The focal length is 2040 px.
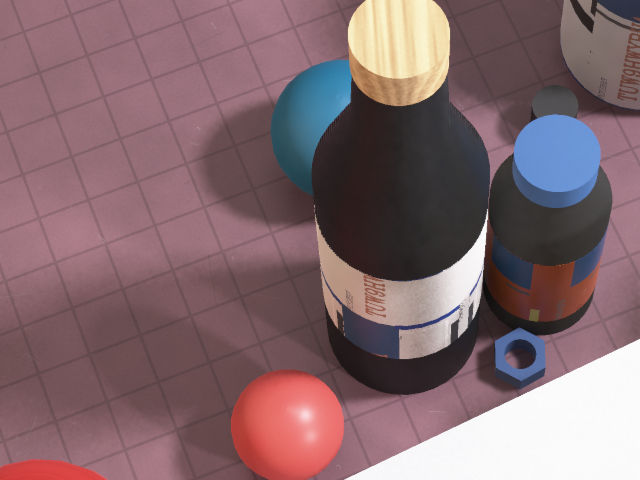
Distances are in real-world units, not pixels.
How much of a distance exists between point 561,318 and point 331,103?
12.2 cm

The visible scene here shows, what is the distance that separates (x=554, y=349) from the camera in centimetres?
80.3

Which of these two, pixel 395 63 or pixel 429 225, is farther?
pixel 429 225

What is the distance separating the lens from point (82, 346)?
2.664 ft

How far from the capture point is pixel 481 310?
811mm

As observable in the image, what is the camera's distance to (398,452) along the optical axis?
0.79 metres

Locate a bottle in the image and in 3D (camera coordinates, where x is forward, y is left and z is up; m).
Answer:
[546, 227], at (0.723, -0.080, 0.004)

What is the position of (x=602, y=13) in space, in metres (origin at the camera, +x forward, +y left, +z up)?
(0.783, -0.108, 0.087)

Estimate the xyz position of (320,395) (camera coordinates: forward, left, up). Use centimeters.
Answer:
(76.0, 0.0, -5.8)

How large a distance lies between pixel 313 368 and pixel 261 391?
0.05m

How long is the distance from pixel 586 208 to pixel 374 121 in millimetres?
128

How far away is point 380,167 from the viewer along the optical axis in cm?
64.5

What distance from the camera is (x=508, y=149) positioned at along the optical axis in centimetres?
83.9

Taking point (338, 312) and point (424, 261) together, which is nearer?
point (424, 261)

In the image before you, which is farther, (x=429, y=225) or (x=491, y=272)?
(x=491, y=272)

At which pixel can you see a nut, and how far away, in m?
(524, 343), 0.798 m

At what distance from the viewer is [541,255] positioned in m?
0.73

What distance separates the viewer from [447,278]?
0.70 m
